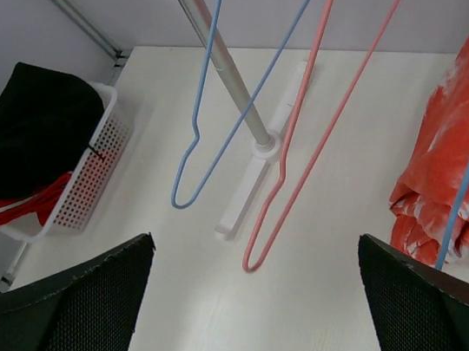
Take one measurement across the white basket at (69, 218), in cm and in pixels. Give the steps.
Actual span ≈ 30.9 cm
Opposite edges: (33, 242), (118, 106)
Apparent span = √((118 - 33)² + (242 - 106)²) = 160 px
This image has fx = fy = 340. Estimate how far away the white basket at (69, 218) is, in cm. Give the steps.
Depth = focal length · actual span / apparent span = 340 · 30.9 / 160 = 65.7 cm
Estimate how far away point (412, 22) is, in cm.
54.5
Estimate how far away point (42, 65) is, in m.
0.803
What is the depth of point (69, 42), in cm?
84.7
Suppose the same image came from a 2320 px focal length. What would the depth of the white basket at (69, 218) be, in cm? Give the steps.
Depth = focal length · actual span / apparent span = 2320 · 30.9 / 160 = 448.1 cm
